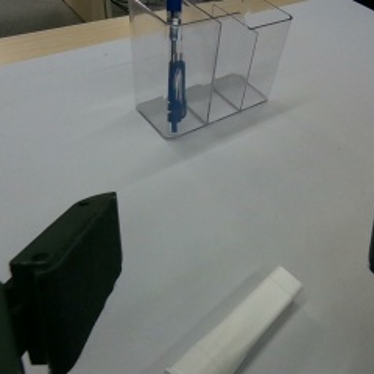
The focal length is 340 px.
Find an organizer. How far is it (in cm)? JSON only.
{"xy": [217, 66], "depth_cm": 26.7}
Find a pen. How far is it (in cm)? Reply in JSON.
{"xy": [175, 73], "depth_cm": 24.8}
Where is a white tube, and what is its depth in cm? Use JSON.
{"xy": [237, 331], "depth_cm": 17.7}
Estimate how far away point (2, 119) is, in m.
0.286
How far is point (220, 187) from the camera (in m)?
0.267
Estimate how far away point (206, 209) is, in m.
0.252
